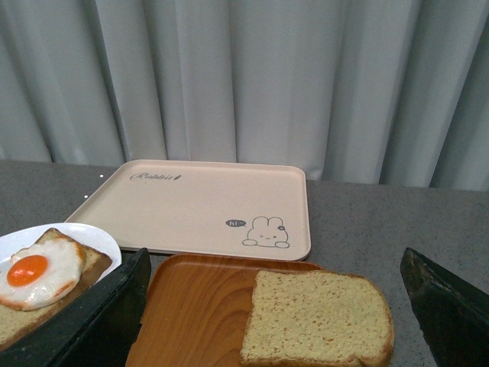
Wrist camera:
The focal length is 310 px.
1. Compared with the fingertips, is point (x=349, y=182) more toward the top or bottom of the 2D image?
top
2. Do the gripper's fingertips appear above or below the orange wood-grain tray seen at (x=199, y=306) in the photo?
above
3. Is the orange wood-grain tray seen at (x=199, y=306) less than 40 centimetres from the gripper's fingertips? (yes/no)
yes
